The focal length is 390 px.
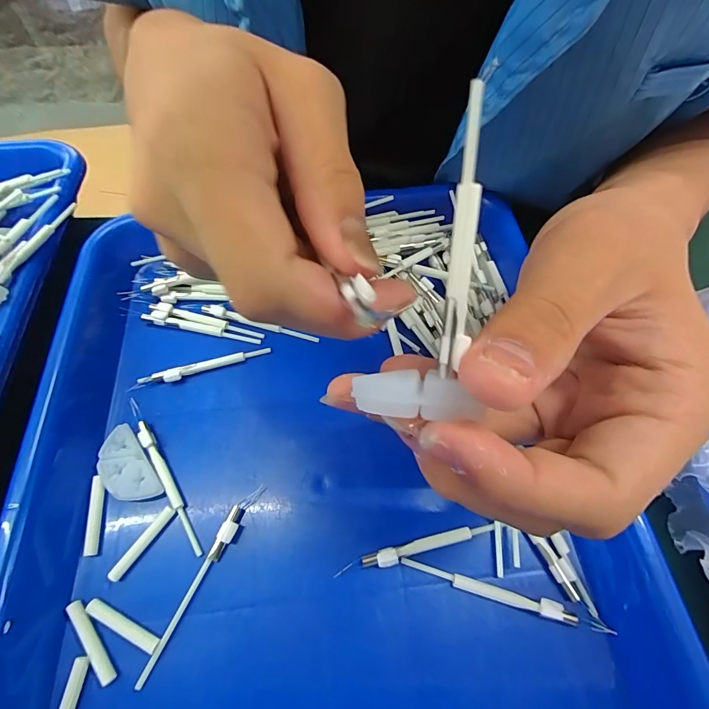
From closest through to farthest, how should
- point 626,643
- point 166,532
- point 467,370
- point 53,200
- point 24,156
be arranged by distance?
point 467,370 → point 626,643 → point 166,532 → point 53,200 → point 24,156

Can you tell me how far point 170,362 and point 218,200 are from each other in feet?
0.465

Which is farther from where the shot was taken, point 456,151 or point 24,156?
point 24,156

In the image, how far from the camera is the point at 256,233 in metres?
0.093

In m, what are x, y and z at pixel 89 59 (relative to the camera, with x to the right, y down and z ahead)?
(-1.095, -1.220, 1.609)

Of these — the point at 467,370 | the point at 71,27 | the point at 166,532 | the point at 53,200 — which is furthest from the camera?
the point at 71,27

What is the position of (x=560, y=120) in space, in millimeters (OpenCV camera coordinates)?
(97, -111, 185)

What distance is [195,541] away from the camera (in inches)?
6.68

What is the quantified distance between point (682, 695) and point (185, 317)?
26.3 cm

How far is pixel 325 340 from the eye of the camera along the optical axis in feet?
0.704

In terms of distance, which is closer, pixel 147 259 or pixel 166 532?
pixel 166 532

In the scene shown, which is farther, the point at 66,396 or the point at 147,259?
the point at 147,259

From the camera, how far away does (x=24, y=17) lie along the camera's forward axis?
1.836m

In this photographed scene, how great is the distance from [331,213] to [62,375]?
0.162m

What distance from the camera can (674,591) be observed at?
0.136m

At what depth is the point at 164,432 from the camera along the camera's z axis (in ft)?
0.641

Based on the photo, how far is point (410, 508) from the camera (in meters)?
0.172

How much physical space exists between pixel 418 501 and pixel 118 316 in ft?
0.632

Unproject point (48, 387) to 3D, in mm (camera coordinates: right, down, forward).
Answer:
(-141, 15, 179)

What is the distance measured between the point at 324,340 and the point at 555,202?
0.520 feet

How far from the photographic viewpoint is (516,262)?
0.715 feet

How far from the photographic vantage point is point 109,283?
22.4 cm

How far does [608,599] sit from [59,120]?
2.013m
